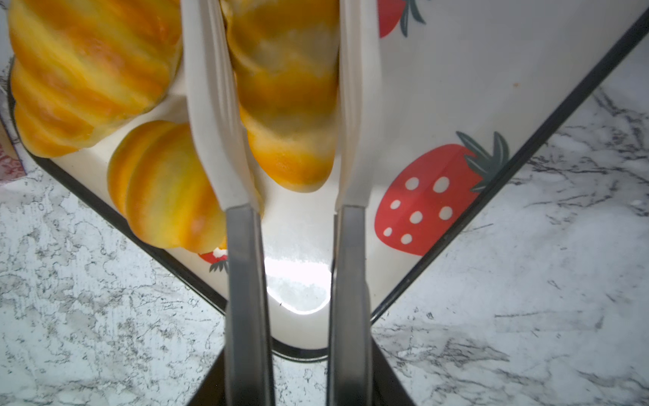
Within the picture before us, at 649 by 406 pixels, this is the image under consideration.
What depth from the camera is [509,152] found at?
139 millimetres

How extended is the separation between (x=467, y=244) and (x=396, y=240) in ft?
0.143

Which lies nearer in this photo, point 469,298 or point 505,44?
point 505,44

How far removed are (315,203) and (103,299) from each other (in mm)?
189

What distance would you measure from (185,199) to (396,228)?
119 mm

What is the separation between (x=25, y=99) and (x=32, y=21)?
0.041 metres

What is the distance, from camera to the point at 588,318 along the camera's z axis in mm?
170

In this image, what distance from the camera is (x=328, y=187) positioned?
0.514ft

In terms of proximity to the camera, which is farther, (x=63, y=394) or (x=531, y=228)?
(x=63, y=394)

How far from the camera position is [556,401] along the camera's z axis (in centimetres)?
18.6

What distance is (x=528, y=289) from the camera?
16.8cm

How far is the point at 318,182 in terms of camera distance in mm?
128

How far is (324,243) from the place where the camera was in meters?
0.166

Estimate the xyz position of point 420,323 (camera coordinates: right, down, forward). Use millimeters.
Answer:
(62, 74, 179)

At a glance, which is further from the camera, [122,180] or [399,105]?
[399,105]

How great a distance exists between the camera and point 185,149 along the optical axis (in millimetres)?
119

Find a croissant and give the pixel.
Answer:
[285,86]

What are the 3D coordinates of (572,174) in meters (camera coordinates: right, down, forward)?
(0.135, -0.015, 0.150)
